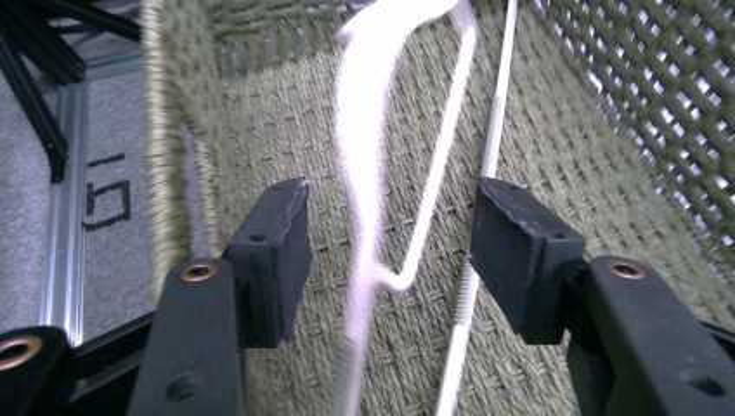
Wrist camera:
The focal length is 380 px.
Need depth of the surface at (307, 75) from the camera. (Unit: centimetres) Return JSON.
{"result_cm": 27.3}
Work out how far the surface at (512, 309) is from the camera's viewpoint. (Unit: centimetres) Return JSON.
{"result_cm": 8.7}
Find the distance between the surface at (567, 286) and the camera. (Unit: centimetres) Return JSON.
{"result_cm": 7.6}
